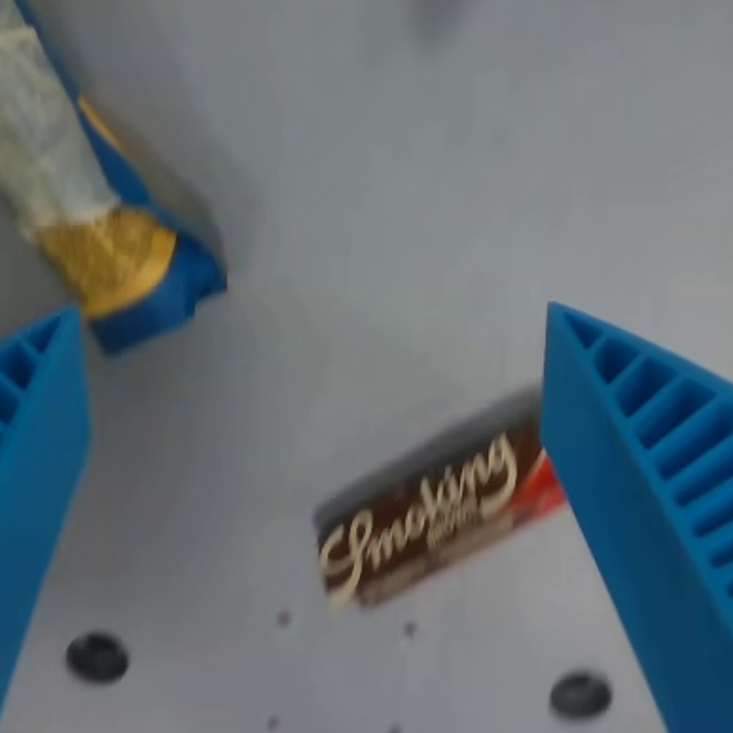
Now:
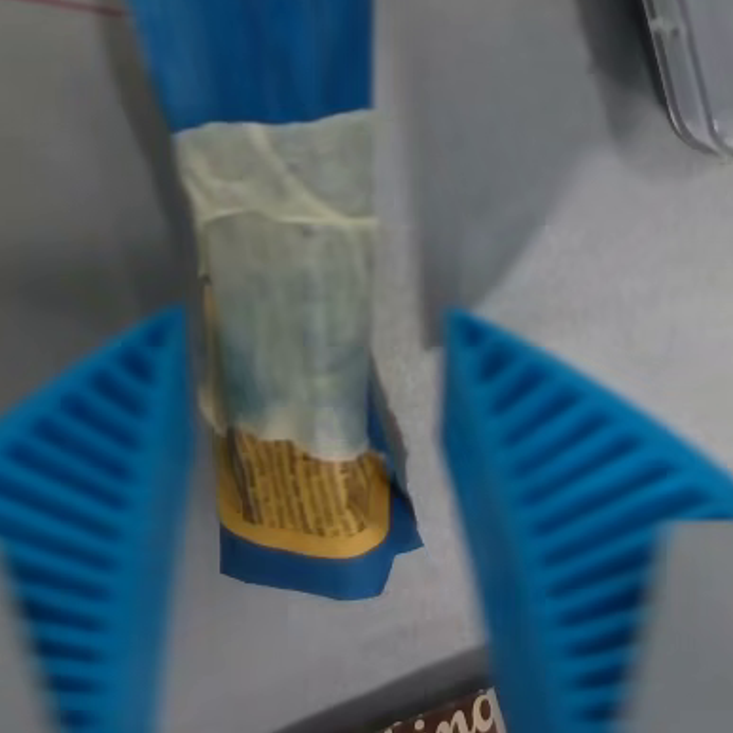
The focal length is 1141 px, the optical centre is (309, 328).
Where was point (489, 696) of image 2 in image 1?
[501, 440]
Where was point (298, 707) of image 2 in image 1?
[348, 471]
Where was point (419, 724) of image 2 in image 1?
[448, 470]
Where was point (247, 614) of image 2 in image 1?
[298, 395]
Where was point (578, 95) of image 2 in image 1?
out of view
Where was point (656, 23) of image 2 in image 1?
out of view
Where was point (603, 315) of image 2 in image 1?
[554, 106]
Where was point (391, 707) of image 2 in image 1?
[423, 463]
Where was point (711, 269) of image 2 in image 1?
[635, 58]
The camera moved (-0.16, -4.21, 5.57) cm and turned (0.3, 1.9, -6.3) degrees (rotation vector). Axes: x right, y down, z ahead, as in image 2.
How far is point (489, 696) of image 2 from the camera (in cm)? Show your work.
Same point in image 1: (501, 440)
Lens distortion: small
Corrected for the turn = (501, 440) rotated by (-0.3, -1.9, 6.3) degrees = (449, 464)
Shift in y = 464 - 696 = -232 px
Pixels from centre = 464 - 328 = 136 px
Depth = (focal length · move down - pixels from centre · move ahead) / shift = (1141 · (-4.21) - 136 · 5.57) / (-232) = (-4803.61 - 757.52) / (-232) = -5561.13 / (-232) = 24.0 cm
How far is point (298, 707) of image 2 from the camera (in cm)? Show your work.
Same point in image 1: (348, 471)
Lens distortion: small
Corrected for the turn = (348, 471) rotated by (-0.3, -1.9, 6.3) degrees = (294, 478)
Shift in y = 478 - 707 = -229 px
Pixels from centre = 478 - 328 = 150 px
Depth = (focal length · move down - pixels from centre · move ahead) / shift = (1141 · (-4.21) - 150 · 5.57) / (-229) = (-4803.61 - 835.5) / (-229) = -5639.11 / (-229) = 24.6 cm
